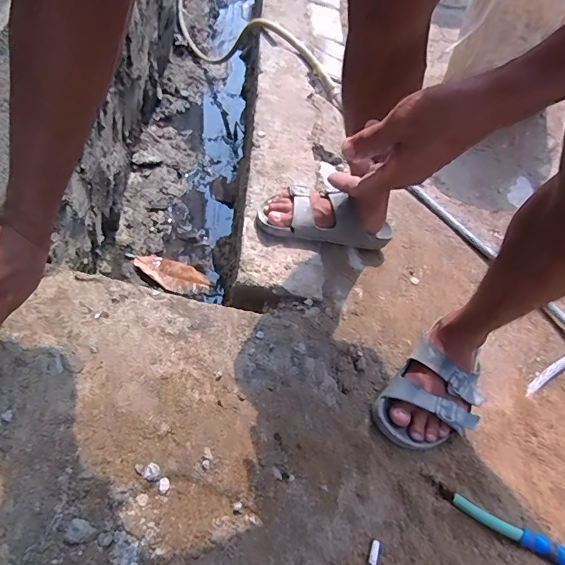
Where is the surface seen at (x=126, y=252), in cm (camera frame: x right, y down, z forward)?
(-41.9, -7.9, 112.4)

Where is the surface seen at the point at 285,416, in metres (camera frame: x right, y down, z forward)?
(0.001, 0.169, 0.534)

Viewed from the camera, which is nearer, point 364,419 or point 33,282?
point 33,282

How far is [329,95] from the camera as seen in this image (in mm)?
1050

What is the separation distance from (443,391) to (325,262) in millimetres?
272

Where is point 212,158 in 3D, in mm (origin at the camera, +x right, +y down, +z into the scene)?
(-233, -395, 1397)

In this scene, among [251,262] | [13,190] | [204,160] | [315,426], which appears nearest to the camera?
[13,190]

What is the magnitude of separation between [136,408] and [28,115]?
1.029 feet

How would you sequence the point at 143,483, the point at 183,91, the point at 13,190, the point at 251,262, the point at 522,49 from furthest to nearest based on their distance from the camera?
the point at 183,91 → the point at 522,49 → the point at 251,262 → the point at 143,483 → the point at 13,190

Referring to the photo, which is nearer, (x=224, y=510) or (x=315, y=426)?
(x=224, y=510)

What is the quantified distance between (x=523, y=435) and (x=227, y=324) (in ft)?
1.46

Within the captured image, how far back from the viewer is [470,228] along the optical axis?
3.089 ft

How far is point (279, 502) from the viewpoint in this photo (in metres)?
0.47

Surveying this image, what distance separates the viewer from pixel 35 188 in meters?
0.37

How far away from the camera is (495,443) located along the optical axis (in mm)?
611

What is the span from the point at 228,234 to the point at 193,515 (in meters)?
0.86

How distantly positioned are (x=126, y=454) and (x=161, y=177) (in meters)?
1.01

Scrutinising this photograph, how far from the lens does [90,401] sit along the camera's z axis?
45.9cm

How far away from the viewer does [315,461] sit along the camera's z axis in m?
0.52

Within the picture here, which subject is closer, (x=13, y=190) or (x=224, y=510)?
(x=13, y=190)

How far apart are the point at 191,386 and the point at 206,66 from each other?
1.45 m

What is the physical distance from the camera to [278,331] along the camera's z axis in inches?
23.78

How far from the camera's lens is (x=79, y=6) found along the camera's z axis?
0.32m
